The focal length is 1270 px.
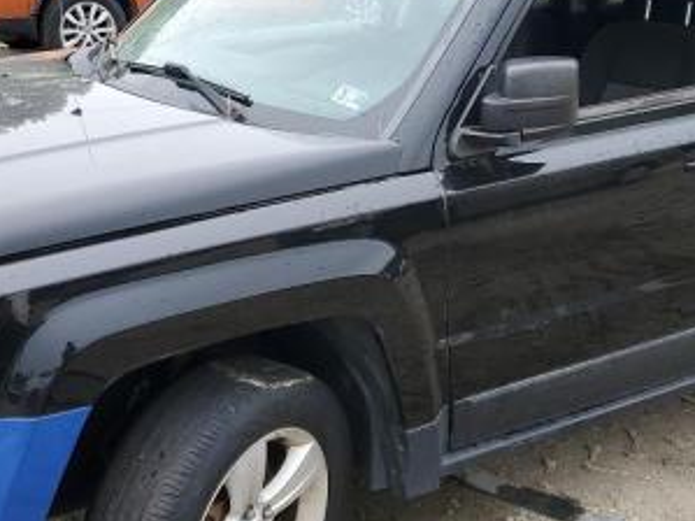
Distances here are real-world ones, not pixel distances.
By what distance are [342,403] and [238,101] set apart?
0.83m

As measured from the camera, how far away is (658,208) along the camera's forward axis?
3.54 metres

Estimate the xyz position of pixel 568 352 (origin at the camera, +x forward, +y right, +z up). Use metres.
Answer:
(3.50, 0.61, -0.25)

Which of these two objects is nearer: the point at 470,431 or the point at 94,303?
the point at 94,303

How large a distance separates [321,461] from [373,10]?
1.23 metres

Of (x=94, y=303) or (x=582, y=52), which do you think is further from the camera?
(x=582, y=52)

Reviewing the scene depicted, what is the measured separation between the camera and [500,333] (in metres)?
3.30

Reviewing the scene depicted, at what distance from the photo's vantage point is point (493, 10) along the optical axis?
3.19 m

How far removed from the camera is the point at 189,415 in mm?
2779

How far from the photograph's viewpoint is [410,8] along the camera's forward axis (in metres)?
3.36

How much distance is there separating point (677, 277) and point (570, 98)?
2.78 feet

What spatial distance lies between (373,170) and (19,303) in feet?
3.02

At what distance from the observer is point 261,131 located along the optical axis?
311cm

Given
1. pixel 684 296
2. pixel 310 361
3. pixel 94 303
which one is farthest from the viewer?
pixel 684 296

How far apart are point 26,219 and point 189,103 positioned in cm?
87

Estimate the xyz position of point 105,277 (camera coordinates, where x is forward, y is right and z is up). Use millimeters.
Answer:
(2573, -489, -35)

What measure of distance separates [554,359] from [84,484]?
4.32 ft

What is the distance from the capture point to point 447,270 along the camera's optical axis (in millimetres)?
3118

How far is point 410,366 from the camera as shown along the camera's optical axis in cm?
310

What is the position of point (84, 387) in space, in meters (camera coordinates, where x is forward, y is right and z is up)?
(2.55, -0.53, -0.25)

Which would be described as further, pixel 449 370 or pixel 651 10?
pixel 651 10

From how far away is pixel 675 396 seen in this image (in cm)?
390

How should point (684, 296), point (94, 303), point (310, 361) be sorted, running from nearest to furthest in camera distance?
point (94, 303)
point (310, 361)
point (684, 296)
